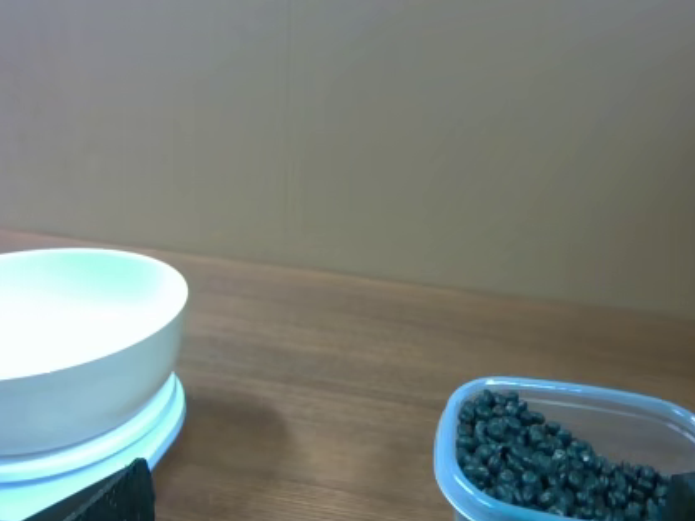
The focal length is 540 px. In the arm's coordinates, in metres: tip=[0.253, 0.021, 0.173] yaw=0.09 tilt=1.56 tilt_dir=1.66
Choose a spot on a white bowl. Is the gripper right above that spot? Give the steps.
White bowl: at (35, 333)
Spot straight below the gripper: below the image
Gap right in the image ~ -0.254 m
Gap up in the image ~ 0.248 m
Image right, in the arm's axes = (cos(yaw), sin(yaw)) = (cos(0.09), sin(0.09)) = (0.996, 0.090)
Image up, in the arm's axes = (-sin(yaw), cos(yaw)) = (-0.090, 0.996)
Move = gap right * image right + gap up * image up = -0.254 * (0.996, 0.090) + 0.248 * (-0.090, 0.996) = (-0.275, 0.224) m
Goal = tip + move = (0.253, 0.021) + (-0.275, 0.224) = (-0.022, 0.245) m
Length of the move = sqrt((-0.275)**2 + 0.224**2) = 0.355 m
Lined up (within 0.02 m)? 0.355 >= 0.02, so no
